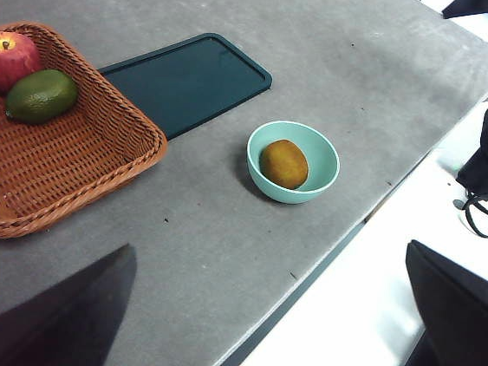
How far apart sideways are the gripper tips and the green fruit at (42,94), and in what direction, in centimetres? Roughly is fine. Spell it out.
twenty-seven centimetres to the left
How far apart sideways are the gripper tips and the wicker basket at (68,157), and in what direction, in centimetres? Roughly is fine. Spell it out.
twenty-four centimetres to the left
which way to nudge the arm for the yellowish fruit at (283,164), left or right
right
How far ahead, along the approach direction, is the wicker basket at (68,157) from the gripper fingers, in centimetres? Roughly is fine. Spell it out.
thirty-three centimetres
How far should I advance the hand so its fingertips are level with the green fruit at (42,94), in centimetres? Roughly is fine. Spell it out.
thirty-five centimetres
